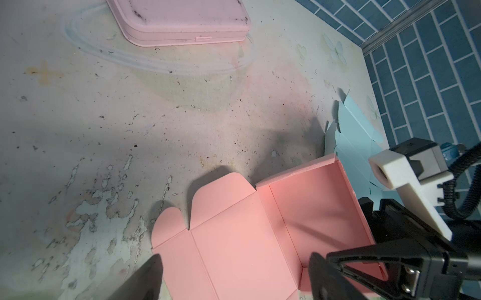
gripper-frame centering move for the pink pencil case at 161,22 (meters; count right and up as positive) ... (-0.08, 0.14)
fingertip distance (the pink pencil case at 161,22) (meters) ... 0.25
